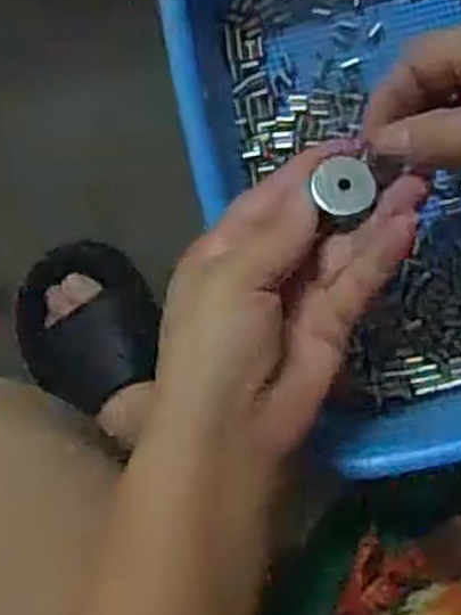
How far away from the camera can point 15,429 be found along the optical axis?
392 mm

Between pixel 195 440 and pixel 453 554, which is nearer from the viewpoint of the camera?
pixel 195 440

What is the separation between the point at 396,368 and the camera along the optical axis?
0.487m

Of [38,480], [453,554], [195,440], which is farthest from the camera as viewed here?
[453,554]

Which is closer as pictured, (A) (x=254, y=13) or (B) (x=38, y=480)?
(B) (x=38, y=480)

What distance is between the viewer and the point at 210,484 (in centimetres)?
34.4

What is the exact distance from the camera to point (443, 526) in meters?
0.469

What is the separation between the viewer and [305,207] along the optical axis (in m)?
0.366

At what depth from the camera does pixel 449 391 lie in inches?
19.21

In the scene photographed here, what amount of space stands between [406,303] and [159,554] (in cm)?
20.7

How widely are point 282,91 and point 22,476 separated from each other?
238 mm

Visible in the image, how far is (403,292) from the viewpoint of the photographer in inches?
19.06

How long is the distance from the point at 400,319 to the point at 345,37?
0.160 metres

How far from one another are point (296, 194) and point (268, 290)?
4.9cm

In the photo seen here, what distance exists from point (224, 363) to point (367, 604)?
0.566ft

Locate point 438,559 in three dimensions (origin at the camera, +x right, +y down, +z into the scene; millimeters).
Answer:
(105, 125, 453)

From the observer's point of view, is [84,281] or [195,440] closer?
[195,440]

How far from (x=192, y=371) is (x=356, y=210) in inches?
3.88

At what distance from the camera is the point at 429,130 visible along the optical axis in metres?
0.349

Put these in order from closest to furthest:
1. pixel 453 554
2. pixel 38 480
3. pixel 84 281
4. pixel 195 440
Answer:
pixel 195 440
pixel 38 480
pixel 453 554
pixel 84 281

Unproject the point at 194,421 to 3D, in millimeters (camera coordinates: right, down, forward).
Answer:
(-13, 41, 342)

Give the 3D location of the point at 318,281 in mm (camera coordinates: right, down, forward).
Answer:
(38, -11, 380)

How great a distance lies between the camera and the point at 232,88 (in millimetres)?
486
